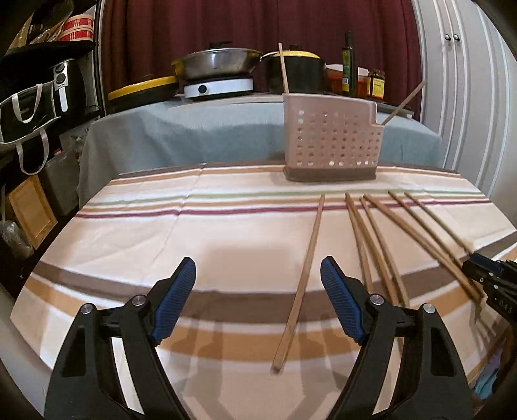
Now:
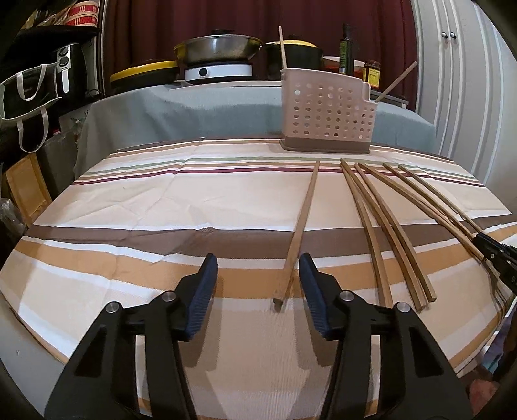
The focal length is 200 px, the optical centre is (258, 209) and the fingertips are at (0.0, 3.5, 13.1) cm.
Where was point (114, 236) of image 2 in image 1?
[122, 291]
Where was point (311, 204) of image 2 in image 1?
[314, 255]
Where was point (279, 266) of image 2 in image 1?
[279, 331]
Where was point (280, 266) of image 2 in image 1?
[280, 332]
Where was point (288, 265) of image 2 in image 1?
[287, 330]
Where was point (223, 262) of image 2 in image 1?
[224, 326]
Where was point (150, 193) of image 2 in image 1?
[153, 240]
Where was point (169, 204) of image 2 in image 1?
[172, 255]
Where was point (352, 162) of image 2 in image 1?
[357, 194]
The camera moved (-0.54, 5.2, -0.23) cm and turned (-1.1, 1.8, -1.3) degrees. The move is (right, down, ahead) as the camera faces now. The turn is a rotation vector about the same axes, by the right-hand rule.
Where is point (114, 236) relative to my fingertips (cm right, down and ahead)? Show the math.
Match in image 1: (122, 291)
Lens distortion: too large to triangulate
Depth by eye ≈ 15.8 cm
Right of the camera ≈ -14.2 cm
Down from the camera ≈ 2.7 cm
From the fingertips = (right, down, depth) − fingertips = (-14.2, 2.7, 15.8) − (0.0, 3.5, 13.1) = (-14.2, -0.8, 2.7) cm
Between the fingers? no
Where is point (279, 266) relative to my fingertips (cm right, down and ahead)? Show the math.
Match in image 1: (279, 331)
Lens distortion: too large to triangulate
Depth by eye ≈ 14.0 cm
Right of the camera = (x − centre x) × depth ÷ focal length = (279 − 258) × 14.0 ÷ 200 = 1.5 cm
Down from the camera = (y − centre y) × depth ÷ focal length = (266 − 209) × 14.0 ÷ 200 = 4.0 cm
From the fingertips = (right, down, depth) − fingertips = (1.5, 4.0, 14.0) − (0.0, 3.5, 13.1) = (1.5, 0.5, 0.9) cm
Between the fingers? maybe
